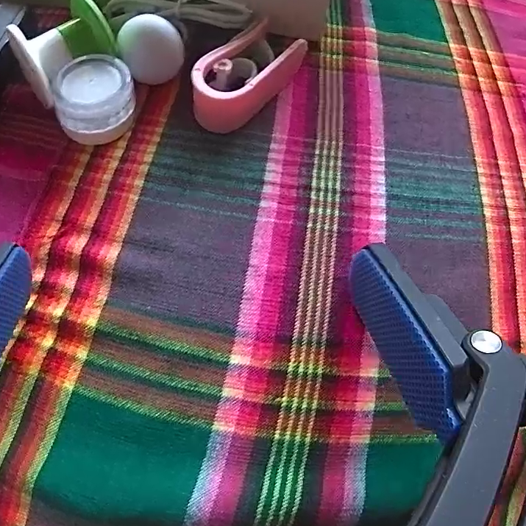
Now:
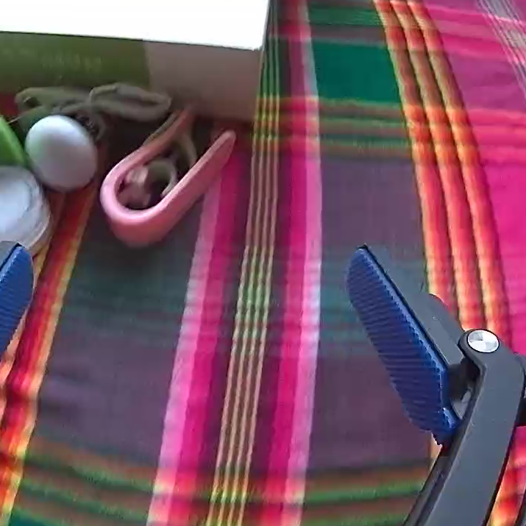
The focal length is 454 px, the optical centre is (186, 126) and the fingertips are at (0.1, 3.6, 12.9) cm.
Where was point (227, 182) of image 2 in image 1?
[299, 86]
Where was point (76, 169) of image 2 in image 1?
[166, 60]
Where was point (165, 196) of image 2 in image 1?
[250, 81]
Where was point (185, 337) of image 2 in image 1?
[263, 212]
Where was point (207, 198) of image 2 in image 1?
[281, 98]
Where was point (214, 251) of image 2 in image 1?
[289, 140]
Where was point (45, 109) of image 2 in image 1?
[134, 14]
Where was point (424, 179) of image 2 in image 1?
[470, 101]
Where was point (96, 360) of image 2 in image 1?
[176, 231]
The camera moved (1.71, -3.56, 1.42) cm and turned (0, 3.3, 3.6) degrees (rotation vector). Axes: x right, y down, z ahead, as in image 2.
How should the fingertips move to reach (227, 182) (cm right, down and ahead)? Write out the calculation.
In image 1: (299, 86)
Lens distortion: small
With the camera's turn undone = (299, 86) rotated by (0, -3.3, -3.6) degrees = (269, 80)
Disparity in y = 80 - 182 = -102 px
Pixels from centre = 80 - 126 = -46 px
Depth = (focal length × move down - pixels from centre × move ahead) / disparity = (454 × (-3.56) - (-46) × 1.42) / (-102) = (-1616.24 - (-65.32)) / (-102) = -1550.92 / (-102) = 15.2 cm
Right of the camera = (x - centre x) × depth / focal length = (227 - 186) × 15.2 / 454 = 1.4 cm
Down from the camera = (y - centre y) × depth / focal length = (182 - 126) × 15.2 / 454 = 1.9 cm
From the fingertips = (right, down, depth) - fingertips = (1.4, 1.9, 15.2) - (0.1, 3.6, 12.9) = (1.3, -1.7, 2.3) cm
Between the fingers? no
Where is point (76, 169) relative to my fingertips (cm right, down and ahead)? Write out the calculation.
In image 1: (166, 60)
Lens distortion: small
With the camera's turn undone = (166, 60) rotated by (0, -3.3, -3.6) degrees = (136, 62)
Disparity in y = 62 - 169 = -107 px
Pixels from centre = 62 - 126 = -64 px
Depth = (focal length × move down - pixels from centre × move ahead) / disparity = (454 × (-3.56) - (-64) × 1.42) / (-107) = (-1616.24 - (-90.88)) / (-107) = -1525.36 / (-107) = 14.3 cm
Right of the camera = (x - centre x) × depth / focal length = (76 - 186) × 14.3 / 454 = -3.5 cm
Down from the camera = (y - centre y) × depth / focal length = (169 - 126) × 14.3 / 454 = 1.4 cm
From the fingertips = (right, down, depth) - fingertips = (-3.5, 1.4, 14.3) - (0.1, 3.6, 12.9) = (-3.6, -2.2, 1.4) cm
Between the fingers? no
